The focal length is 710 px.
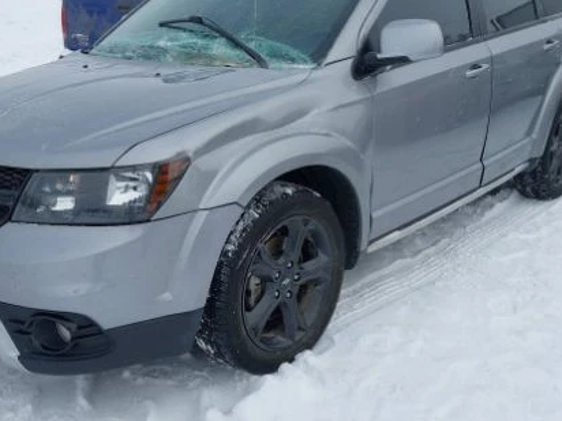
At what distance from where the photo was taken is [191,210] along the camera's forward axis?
253 centimetres

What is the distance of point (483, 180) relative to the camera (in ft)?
14.0

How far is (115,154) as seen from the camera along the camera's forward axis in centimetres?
242

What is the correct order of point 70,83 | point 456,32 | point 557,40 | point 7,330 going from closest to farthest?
point 7,330, point 70,83, point 456,32, point 557,40

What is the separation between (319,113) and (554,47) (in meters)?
2.49

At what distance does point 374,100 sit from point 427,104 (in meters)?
0.44

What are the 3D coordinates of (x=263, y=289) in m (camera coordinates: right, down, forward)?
(-0.07, 0.33, 2.95)

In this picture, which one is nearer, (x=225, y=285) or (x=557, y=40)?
(x=225, y=285)

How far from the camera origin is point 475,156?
4097mm

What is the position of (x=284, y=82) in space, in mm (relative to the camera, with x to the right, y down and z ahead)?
(14, -539, 2965)

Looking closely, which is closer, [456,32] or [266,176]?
[266,176]

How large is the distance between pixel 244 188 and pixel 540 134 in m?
2.83

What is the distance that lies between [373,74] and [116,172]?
4.52 feet

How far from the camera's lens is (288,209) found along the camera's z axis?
2.88 metres

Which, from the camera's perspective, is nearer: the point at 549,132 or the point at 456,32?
the point at 456,32

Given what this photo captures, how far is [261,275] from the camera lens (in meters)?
2.89

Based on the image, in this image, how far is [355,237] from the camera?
3369mm

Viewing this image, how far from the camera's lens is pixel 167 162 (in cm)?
246

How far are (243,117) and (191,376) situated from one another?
1.16 m

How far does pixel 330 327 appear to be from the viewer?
11.3ft

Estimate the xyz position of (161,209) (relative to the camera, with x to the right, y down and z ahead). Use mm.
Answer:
(-417, -5, 2463)

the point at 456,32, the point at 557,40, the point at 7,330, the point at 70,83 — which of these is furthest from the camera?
the point at 557,40

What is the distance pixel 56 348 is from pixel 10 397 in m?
0.58
